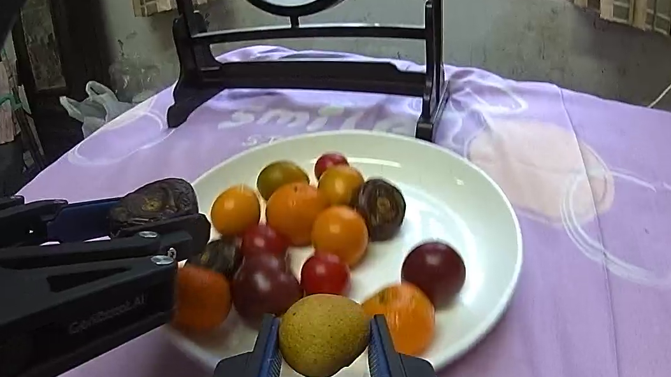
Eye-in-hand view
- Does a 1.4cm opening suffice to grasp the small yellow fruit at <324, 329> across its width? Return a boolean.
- false
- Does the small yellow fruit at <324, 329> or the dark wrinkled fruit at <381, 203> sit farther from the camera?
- The dark wrinkled fruit is further away.
